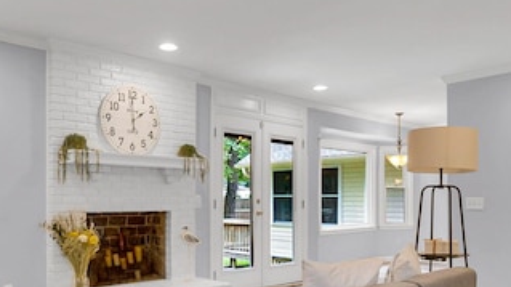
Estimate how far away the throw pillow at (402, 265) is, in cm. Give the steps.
Opposite edges: (407, 245), (407, 279)
True size ≈ 18.7 cm
Apparent size = 279 − 245 = 34 px
Focal length ≈ 490 px
Distance = focal length × true size ÷ apparent size = 490 × 18.7 ÷ 34 = 269.5 cm
